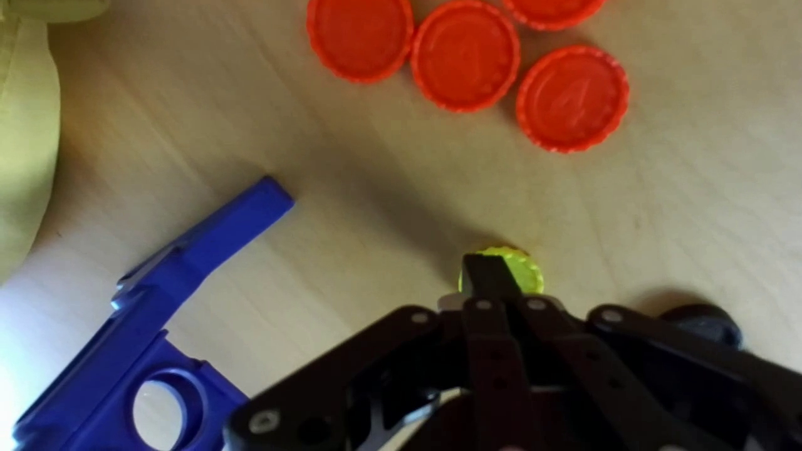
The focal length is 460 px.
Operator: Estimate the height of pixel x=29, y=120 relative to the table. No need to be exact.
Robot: 17 mm
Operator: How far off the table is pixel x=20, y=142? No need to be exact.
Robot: 20 mm
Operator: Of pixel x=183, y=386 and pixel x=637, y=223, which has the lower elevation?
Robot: Pixel x=637, y=223
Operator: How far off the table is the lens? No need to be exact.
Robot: 147 mm
